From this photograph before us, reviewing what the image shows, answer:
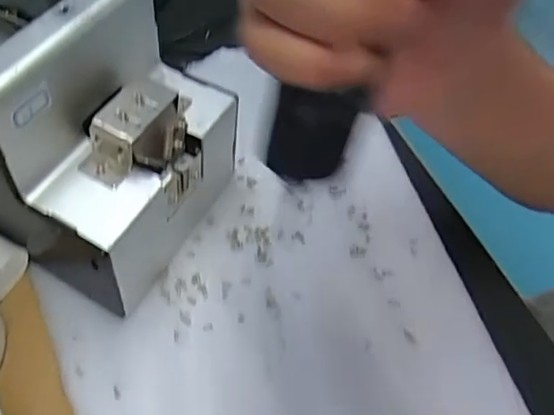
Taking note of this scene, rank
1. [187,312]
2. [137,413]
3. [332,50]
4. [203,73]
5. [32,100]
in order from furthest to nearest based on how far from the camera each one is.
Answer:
[203,73] → [187,312] → [137,413] → [32,100] → [332,50]

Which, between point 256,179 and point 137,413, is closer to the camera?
point 137,413

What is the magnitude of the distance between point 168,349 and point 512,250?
368 millimetres

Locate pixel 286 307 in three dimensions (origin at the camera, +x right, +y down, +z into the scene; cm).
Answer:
(0.4, 5.7, 32.3)

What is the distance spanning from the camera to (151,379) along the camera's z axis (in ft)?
0.956

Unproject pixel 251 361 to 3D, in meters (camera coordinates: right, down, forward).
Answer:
(-0.016, 0.083, 0.306)

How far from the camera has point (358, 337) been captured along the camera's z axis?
318 mm

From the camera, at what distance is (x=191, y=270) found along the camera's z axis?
12.89 inches

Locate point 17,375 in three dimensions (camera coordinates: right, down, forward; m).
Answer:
(-0.136, 0.087, 0.277)

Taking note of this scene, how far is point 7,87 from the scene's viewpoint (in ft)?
0.697

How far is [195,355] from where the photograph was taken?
0.991 ft

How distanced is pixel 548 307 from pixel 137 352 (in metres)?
0.343

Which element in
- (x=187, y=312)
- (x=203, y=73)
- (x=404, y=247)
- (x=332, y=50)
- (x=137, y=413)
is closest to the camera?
(x=332, y=50)

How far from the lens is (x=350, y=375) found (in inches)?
12.13

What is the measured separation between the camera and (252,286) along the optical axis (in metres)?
0.326

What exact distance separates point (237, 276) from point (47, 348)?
114 mm

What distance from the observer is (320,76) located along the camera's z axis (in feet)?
0.530

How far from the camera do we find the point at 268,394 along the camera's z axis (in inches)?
11.75

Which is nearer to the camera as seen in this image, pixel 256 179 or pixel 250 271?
pixel 250 271

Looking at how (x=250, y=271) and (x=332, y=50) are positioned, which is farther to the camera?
(x=250, y=271)

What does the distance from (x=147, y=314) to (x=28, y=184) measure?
0.100 m

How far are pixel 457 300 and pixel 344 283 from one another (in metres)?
0.064

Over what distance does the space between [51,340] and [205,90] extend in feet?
0.545
